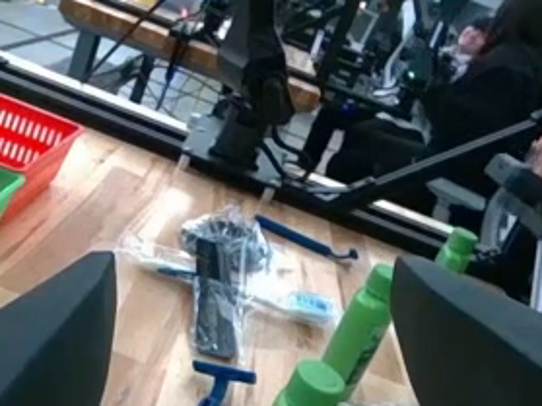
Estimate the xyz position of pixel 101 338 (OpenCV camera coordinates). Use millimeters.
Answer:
(-26, 21, 95)

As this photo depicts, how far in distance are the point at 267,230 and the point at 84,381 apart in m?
0.585

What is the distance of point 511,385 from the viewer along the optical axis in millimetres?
77

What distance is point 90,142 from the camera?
2.157 feet

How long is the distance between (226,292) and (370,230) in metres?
0.356

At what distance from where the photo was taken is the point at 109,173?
0.602 metres

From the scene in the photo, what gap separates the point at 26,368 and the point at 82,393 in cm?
2.2

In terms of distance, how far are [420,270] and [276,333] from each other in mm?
380

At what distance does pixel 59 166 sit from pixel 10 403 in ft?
1.611

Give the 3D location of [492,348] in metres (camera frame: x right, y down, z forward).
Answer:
(0.026, 0.018, 0.081)

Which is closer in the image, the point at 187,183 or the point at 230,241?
the point at 230,241

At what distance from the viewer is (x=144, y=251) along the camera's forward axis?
0.486 metres

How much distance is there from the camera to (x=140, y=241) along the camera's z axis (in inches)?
19.70

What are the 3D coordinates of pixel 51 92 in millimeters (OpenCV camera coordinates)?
(-269, -135, 738)

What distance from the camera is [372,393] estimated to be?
1.485ft

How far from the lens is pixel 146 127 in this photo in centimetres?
76.7

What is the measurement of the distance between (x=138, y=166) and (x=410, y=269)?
22.70 inches

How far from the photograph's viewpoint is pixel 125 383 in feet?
1.115

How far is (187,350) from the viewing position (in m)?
0.394
